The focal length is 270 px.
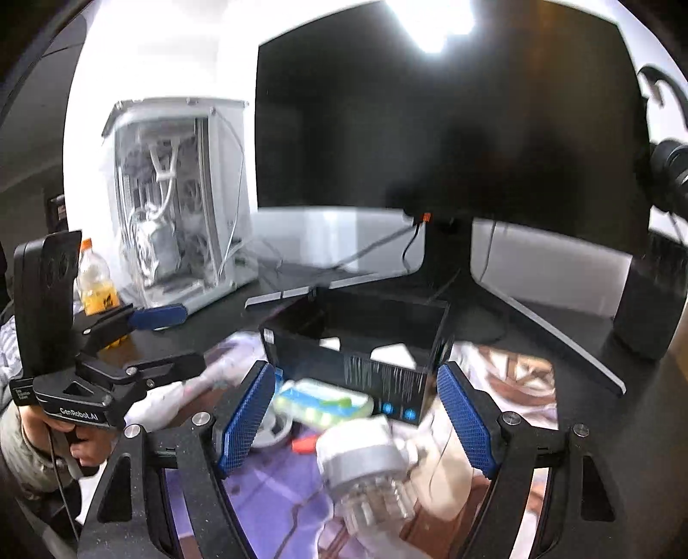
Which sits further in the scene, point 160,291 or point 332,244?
point 332,244

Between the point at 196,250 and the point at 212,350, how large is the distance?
11.17 inches

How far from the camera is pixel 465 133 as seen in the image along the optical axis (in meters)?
0.239

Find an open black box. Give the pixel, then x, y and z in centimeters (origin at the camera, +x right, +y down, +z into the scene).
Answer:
(357,340), at (0.1, 5.6, 34.9)

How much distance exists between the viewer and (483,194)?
0.851 feet

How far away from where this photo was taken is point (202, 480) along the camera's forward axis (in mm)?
45

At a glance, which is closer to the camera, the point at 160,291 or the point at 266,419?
the point at 266,419

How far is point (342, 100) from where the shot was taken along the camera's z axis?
11.23 inches

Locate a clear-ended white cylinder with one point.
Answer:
(366, 469)

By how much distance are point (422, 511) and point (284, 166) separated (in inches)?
18.38

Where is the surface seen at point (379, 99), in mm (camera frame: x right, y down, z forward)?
(29, -251, 265)

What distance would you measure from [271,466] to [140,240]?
1.569 feet

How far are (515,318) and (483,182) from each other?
231 millimetres

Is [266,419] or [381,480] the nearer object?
[381,480]

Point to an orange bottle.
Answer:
[95, 280]

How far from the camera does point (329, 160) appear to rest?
33.7 cm

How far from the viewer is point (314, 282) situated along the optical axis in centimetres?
55.4

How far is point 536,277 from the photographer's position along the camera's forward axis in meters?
0.532

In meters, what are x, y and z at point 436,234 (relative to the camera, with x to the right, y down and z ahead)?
(0.143, -0.113, 0.448)

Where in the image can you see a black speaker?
(649, 310)

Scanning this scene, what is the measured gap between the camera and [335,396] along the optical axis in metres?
0.224

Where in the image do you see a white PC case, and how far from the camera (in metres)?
(181, 194), 0.450 metres
